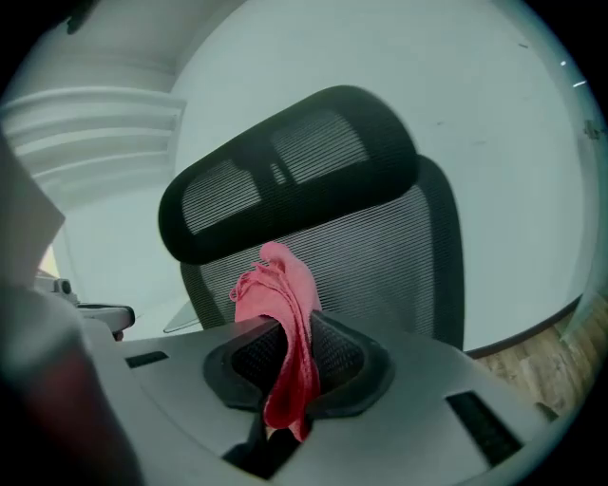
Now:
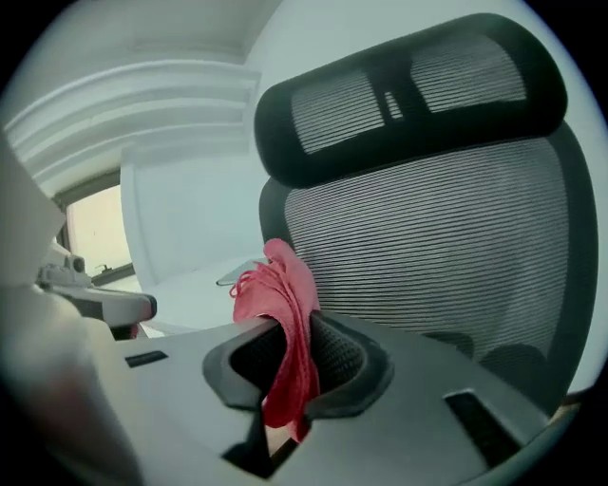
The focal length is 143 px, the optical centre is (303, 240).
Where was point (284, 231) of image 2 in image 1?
[203, 288]
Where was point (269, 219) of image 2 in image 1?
[190, 280]
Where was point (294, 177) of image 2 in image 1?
[196, 260]
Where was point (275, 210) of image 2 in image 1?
[193, 272]
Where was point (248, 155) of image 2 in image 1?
hidden
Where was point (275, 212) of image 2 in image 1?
[194, 273]
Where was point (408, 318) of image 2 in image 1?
hidden
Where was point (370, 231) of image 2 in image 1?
hidden
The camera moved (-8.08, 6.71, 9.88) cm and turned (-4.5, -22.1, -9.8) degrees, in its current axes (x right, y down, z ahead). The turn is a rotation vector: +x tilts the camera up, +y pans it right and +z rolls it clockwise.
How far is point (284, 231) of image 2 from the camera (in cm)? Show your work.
In image 1: (203, 288)
Lens distortion: too large to triangulate
Estimated depth ≈ 24.0 cm
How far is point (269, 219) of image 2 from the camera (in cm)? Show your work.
In image 1: (190, 280)
Lens distortion: too large to triangulate
Estimated depth ≈ 24.5 cm
